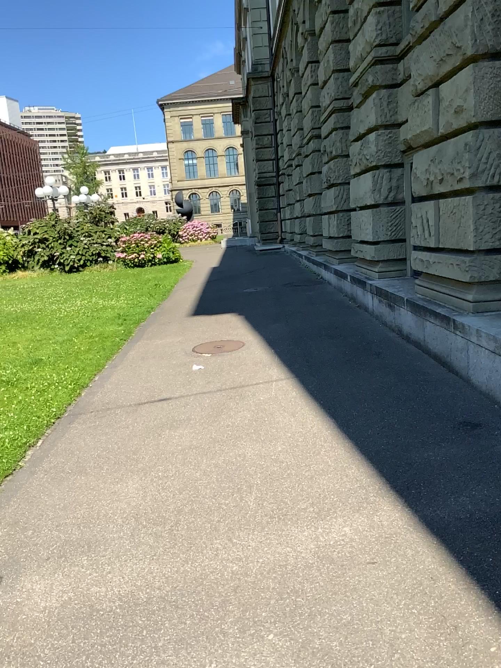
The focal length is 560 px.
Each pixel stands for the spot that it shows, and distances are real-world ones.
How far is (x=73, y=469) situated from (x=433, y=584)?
8.04 feet

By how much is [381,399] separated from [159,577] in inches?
98.0

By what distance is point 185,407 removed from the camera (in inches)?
190

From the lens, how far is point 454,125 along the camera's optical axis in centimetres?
472

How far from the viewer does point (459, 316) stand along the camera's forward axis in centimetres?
488

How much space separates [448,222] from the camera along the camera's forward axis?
16.2ft

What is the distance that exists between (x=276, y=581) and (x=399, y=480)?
3.53 ft

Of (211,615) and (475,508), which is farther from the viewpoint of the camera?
(475,508)

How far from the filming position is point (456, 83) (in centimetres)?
471

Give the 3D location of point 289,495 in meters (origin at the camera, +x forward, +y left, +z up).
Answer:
(3.16, -0.23, -0.96)

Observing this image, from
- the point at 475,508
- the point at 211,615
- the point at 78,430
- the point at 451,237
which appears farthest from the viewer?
the point at 451,237

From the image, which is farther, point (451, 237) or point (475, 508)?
point (451, 237)

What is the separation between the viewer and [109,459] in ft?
12.8

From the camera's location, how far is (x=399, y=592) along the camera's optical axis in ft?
7.38

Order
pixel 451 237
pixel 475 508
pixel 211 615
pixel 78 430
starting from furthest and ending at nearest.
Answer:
pixel 451 237 → pixel 78 430 → pixel 475 508 → pixel 211 615

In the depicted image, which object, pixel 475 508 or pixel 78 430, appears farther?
pixel 78 430

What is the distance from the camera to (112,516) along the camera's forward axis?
10.2ft

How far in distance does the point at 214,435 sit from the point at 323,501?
4.23ft

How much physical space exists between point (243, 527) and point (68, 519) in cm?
101

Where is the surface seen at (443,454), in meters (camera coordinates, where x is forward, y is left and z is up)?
(3.40, -1.19, -0.78)

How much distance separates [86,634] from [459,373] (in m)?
3.62

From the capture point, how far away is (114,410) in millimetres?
4938

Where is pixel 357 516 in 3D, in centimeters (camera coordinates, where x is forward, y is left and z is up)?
(286, -56, -98)
